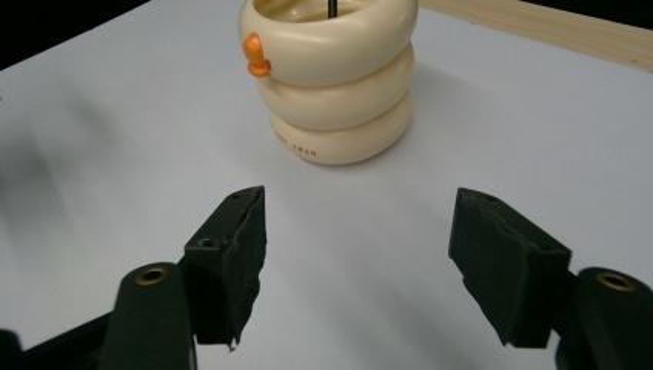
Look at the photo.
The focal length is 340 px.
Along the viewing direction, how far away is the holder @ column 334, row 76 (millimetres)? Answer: 170 mm.
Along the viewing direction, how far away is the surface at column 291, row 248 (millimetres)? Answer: 199 mm.
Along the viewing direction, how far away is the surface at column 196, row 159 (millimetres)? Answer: 260 mm.
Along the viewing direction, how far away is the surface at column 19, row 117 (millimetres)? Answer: 348 mm.
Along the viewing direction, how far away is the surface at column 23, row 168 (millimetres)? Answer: 295 mm.
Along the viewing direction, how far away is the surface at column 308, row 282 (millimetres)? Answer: 184 mm.
